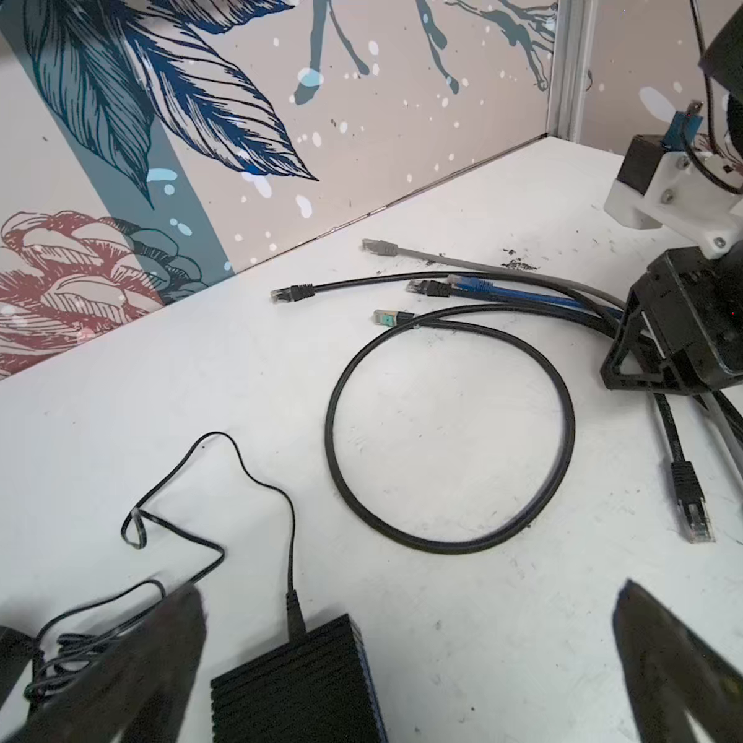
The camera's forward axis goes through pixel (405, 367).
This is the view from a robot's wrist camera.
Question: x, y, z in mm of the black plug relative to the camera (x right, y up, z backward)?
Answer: (157, -75, -228)

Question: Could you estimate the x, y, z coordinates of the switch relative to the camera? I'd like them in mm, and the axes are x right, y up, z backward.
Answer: (-49, -131, -182)

